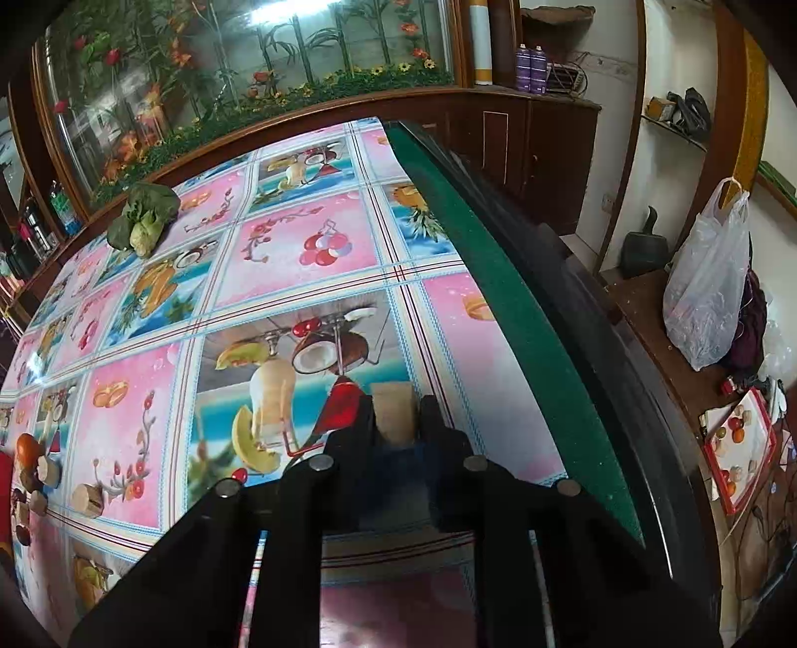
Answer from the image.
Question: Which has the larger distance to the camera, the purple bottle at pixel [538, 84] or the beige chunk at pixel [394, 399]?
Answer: It would be the purple bottle.

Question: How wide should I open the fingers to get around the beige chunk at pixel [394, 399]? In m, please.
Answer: It's about 0.016 meters across.

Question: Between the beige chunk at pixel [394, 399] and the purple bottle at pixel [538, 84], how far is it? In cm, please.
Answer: They're about 131.5 centimeters apart.

